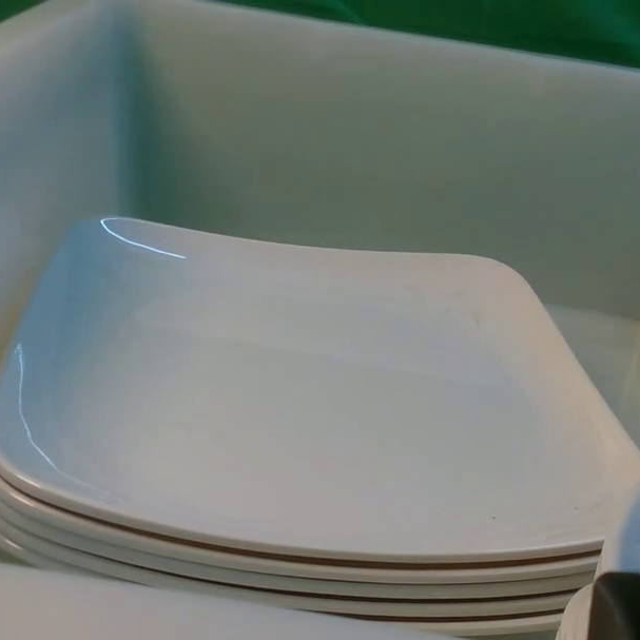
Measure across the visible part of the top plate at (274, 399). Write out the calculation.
Physical size ≈ 23.9 cm
Edge pixels: (3, 365), (624, 432)
Apparent size = √((624 - 3)² + (432 - 365)²) = 625 px
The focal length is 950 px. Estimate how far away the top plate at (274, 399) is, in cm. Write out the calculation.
Distance = focal length · physical size / apparent size = 950 · 23.9 / 625 = 36.3 cm
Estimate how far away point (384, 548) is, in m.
0.30
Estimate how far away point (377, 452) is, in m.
0.37
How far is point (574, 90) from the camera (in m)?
0.52
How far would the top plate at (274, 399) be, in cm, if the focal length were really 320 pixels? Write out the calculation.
Distance = focal length · physical size / apparent size = 320 · 23.9 / 625 = 12.2 cm
